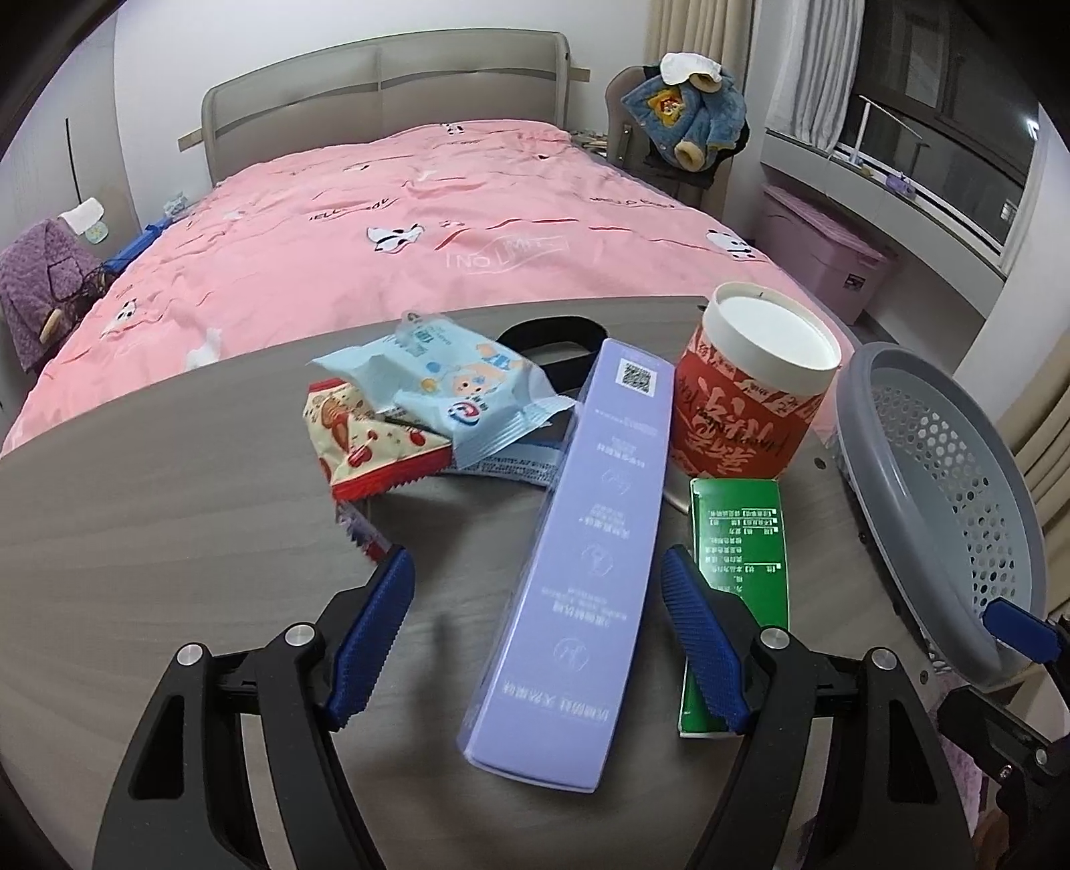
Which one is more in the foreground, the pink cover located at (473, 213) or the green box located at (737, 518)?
The green box
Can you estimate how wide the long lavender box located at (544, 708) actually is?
About 0.030 metres
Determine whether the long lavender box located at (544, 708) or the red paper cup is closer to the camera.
The long lavender box
